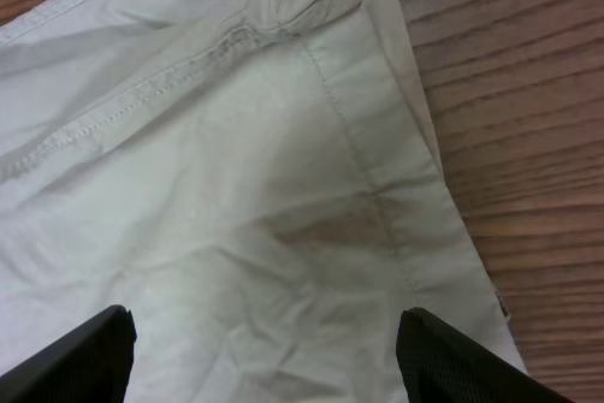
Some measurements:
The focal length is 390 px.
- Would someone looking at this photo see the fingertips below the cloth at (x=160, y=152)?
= yes
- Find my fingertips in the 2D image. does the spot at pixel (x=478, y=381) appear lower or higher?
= lower
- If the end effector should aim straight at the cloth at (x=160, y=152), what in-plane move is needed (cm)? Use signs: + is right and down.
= (-5.5, -0.3)
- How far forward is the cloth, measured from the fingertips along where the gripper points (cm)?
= 11.9
